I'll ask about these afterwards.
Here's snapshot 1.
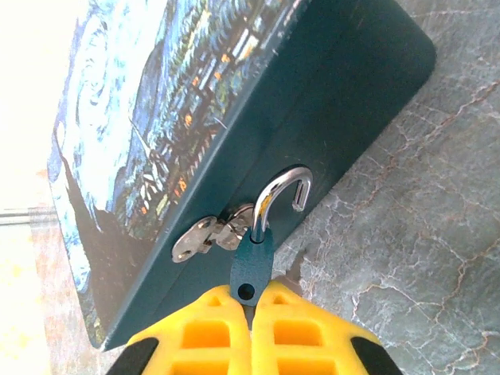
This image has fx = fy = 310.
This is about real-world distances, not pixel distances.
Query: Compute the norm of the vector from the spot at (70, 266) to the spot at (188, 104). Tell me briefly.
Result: I'd say 5.0 inches.
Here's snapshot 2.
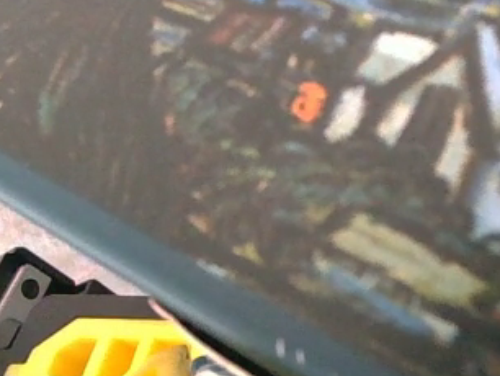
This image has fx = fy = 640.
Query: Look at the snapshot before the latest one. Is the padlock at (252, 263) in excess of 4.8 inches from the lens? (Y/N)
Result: N
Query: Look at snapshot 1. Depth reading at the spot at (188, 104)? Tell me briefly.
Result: It's about 3.3 inches away.
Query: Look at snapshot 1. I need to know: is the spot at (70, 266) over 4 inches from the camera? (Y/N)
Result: Y
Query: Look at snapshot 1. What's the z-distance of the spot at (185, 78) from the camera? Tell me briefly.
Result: Looks like 3.3 inches.
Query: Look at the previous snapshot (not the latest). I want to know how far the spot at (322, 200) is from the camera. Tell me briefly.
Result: Maybe 5.5 inches.
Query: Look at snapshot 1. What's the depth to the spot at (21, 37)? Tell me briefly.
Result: It's roughly 16.5 inches from the lens.
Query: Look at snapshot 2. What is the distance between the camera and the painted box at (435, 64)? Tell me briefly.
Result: I'd estimate 2.5 inches.
